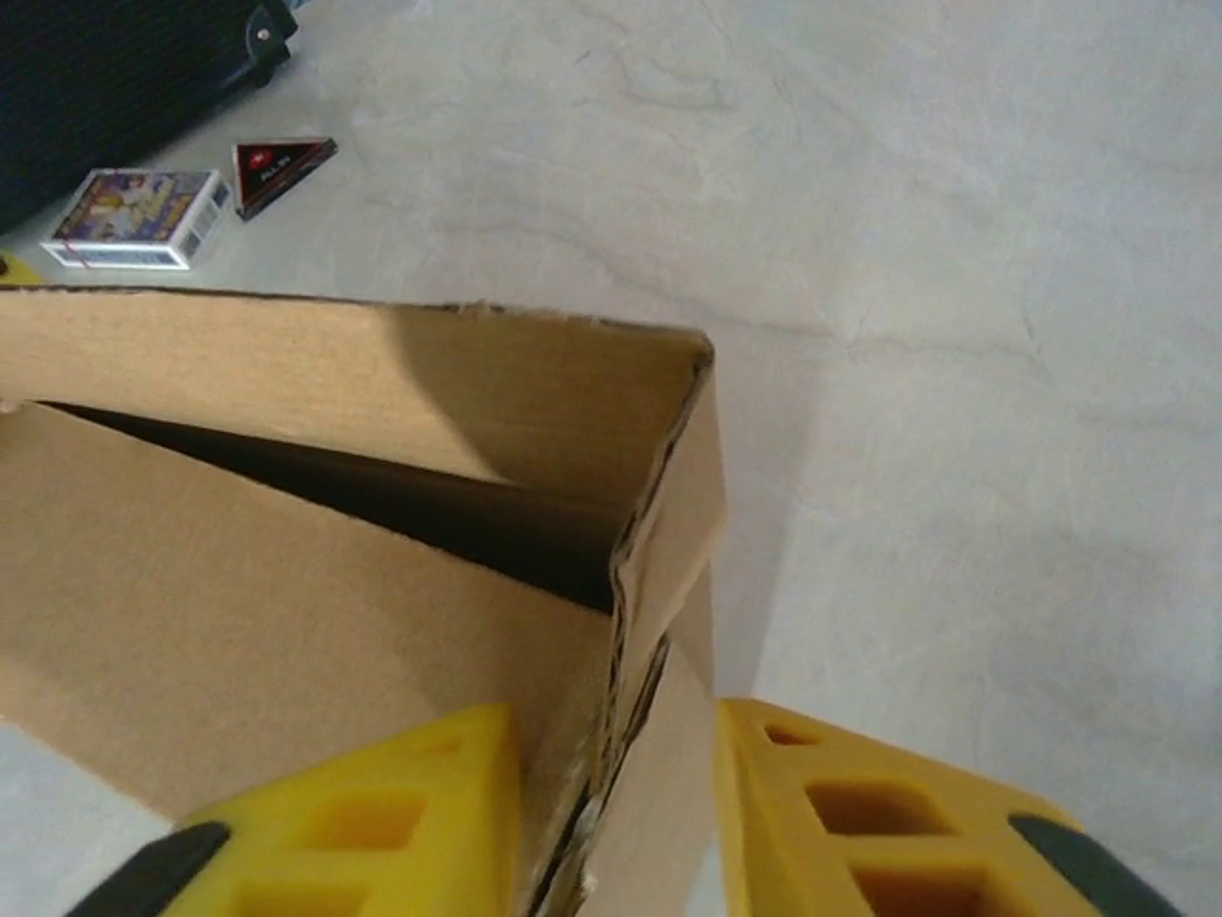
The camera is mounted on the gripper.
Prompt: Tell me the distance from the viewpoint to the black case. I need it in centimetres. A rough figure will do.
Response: 42 centimetres

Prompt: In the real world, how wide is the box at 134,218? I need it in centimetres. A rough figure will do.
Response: 9 centimetres

